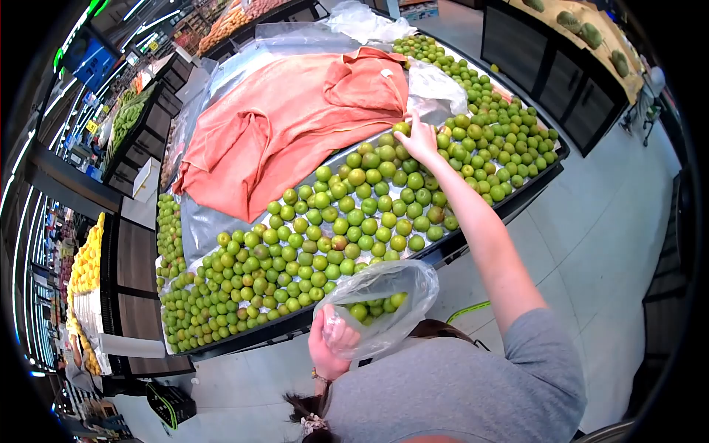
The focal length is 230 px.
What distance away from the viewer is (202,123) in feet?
1.84

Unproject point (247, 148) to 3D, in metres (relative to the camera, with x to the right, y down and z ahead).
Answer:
(-0.280, -0.200, 0.557)

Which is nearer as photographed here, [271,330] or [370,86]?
[370,86]

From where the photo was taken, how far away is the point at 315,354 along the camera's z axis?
0.29 meters

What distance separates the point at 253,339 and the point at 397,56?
1075 millimetres

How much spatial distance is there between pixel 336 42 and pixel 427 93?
48.4 centimetres

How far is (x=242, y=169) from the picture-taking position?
0.55m

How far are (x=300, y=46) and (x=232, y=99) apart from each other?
1.039 ft

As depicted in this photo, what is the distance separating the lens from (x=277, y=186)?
1.848 feet

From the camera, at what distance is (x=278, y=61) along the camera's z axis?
0.52 metres

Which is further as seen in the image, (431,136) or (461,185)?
(431,136)

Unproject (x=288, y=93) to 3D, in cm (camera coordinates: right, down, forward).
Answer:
(-16.6, -35.1, 53.5)

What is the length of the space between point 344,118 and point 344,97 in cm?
5.4

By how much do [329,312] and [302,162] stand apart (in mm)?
391

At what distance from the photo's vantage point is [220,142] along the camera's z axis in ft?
1.77

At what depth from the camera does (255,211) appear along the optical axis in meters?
0.57

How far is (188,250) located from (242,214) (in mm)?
280

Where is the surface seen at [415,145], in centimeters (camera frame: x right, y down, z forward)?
(13.7, -15.8, 43.9)

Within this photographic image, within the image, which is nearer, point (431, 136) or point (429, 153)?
point (429, 153)

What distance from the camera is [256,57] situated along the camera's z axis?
52.7cm

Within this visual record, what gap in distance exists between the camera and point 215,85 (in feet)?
1.79

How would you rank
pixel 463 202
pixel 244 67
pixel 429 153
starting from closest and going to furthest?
pixel 463 202
pixel 429 153
pixel 244 67

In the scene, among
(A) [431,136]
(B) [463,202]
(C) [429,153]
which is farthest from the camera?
(A) [431,136]
